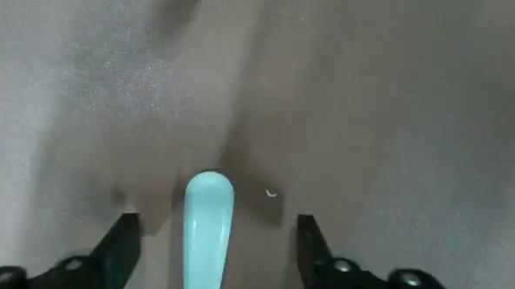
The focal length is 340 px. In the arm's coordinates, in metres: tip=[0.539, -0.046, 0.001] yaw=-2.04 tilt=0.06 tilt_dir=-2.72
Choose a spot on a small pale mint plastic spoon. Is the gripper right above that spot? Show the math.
Small pale mint plastic spoon: pixel (208, 237)
Going straight down, the gripper lands at: (219, 225)
Error right in the image ≈ -0.004 m
Error up in the image ≈ -0.002 m
Image right, in the arm's axes = (cos(yaw), sin(yaw)) = (cos(-2.04), sin(-2.04)) = (-0.452, -0.892)
Image up, in the arm's axes = (-sin(yaw), cos(yaw)) = (0.892, -0.452)
Move = error right × image right + error up × image up = -0.004 × (-0.452, -0.892) + (-0.002) × (0.892, -0.452) = (0.000, 0.004) m
Goal = tip + move = (0.539, -0.046) + (0.000, 0.004) = (0.539, -0.042) m
Distance to move = √(0.000² + 0.004²) = 0.004 m
Lined up (within 0.02 m)? 0.004 < 0.02, so yes
